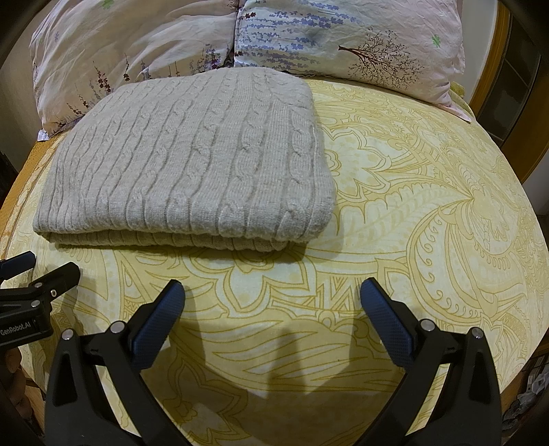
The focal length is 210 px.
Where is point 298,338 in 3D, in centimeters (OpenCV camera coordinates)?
(1.2, 5.6, 9.2)

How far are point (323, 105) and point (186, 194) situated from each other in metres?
0.189

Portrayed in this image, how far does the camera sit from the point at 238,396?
0.076 m

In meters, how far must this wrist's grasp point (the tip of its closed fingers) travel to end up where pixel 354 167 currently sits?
0.105

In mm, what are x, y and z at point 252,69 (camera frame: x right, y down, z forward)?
(-22, -158, 171)

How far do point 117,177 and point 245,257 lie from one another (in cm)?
9.0

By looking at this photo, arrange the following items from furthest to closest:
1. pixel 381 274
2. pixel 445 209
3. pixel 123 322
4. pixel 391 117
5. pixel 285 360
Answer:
pixel 391 117 > pixel 445 209 > pixel 381 274 > pixel 285 360 > pixel 123 322

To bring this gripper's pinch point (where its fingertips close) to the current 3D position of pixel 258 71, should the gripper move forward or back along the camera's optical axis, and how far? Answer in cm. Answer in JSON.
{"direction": "forward", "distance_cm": 3.6}

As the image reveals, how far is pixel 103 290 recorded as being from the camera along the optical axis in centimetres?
9.6

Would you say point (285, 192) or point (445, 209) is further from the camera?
point (445, 209)

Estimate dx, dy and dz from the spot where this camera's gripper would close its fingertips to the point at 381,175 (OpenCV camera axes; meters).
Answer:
(0.085, -0.075, 0.020)

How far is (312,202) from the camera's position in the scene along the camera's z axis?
90 millimetres

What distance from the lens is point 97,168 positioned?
0.323 feet

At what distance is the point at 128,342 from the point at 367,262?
124 millimetres

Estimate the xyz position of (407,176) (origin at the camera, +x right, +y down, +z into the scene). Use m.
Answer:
(0.114, -0.041, 0.151)

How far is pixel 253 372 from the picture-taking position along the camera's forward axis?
0.271 ft

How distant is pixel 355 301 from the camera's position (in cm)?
10.2

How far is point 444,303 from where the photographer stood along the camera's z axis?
9.7 centimetres

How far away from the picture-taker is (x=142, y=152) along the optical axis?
104mm

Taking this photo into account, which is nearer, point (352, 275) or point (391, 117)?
point (352, 275)

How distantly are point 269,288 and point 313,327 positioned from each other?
30 mm

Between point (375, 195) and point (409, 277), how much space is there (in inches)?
2.49

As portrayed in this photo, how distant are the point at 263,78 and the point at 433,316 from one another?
22.5 centimetres

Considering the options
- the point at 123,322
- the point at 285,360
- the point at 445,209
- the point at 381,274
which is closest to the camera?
the point at 123,322

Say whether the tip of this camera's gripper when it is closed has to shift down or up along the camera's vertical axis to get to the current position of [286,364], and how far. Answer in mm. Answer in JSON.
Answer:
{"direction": "down", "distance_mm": 31}

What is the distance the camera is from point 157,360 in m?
0.081

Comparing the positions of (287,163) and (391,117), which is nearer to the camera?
(287,163)
